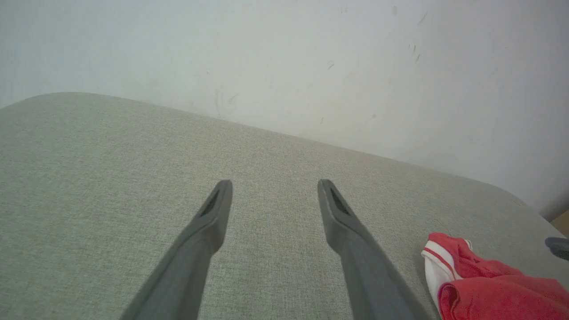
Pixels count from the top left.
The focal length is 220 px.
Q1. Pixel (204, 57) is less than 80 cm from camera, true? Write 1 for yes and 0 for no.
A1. 1

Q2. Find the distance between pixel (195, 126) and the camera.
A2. 0.365 m

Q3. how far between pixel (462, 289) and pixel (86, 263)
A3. 0.297 m

